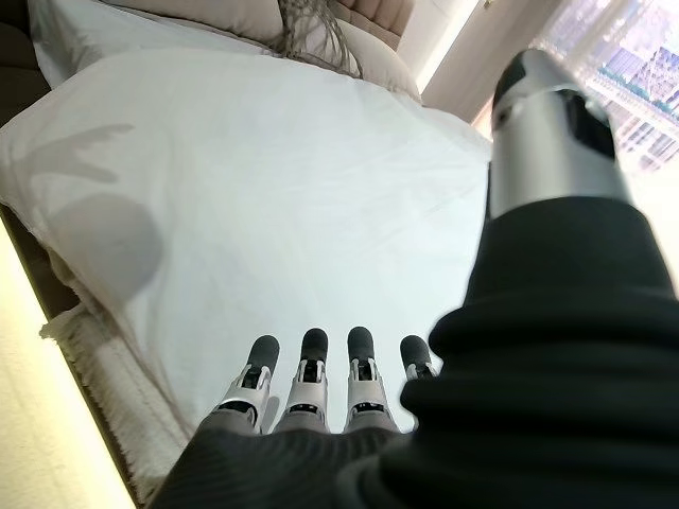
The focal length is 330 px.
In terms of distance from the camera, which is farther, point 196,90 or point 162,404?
point 196,90

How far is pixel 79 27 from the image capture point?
0.609 metres

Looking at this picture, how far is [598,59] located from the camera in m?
2.333

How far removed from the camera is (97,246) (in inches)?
13.74

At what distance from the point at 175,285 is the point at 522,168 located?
339 mm

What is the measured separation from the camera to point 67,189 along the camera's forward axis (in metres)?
0.376

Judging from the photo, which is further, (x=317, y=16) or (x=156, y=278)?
(x=317, y=16)

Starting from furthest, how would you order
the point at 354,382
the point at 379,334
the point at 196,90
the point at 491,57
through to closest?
the point at 491,57 → the point at 196,90 → the point at 379,334 → the point at 354,382

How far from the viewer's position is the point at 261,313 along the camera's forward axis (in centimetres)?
32.3

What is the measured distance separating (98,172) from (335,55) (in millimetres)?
1148

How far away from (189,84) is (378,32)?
177.5cm

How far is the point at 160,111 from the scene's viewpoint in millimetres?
440

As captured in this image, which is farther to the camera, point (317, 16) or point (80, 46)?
point (317, 16)

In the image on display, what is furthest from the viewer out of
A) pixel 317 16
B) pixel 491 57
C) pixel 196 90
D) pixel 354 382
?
pixel 491 57

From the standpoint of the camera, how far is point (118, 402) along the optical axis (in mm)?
346

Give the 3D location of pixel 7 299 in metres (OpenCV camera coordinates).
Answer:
(-0.562, 0.068, 0.546)

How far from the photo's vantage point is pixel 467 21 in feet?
8.392

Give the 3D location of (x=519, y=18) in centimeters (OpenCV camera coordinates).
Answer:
(135.2, -181.8, 246.0)

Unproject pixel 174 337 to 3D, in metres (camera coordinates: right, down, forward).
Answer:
(-0.166, 0.079, 0.329)

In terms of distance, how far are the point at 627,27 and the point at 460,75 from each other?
3.633 feet

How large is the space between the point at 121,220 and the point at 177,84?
0.262m

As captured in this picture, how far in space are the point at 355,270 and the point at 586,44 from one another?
310.4 centimetres

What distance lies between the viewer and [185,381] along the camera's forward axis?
1.067ft
